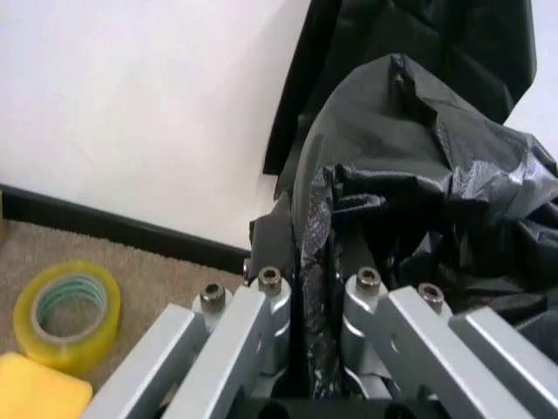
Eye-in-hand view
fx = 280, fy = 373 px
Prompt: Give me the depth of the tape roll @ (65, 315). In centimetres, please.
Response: Around 41.7 centimetres.

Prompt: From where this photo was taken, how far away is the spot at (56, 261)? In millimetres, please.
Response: 456 millimetres.

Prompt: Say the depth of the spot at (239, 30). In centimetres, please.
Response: The spot at (239, 30) sits about 37.0 centimetres away.

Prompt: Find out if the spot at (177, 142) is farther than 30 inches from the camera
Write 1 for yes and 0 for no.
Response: 0

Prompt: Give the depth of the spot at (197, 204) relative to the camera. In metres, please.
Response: The camera is 0.500 metres from the spot at (197, 204).

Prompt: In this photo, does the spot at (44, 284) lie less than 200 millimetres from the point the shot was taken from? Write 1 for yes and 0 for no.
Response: 0

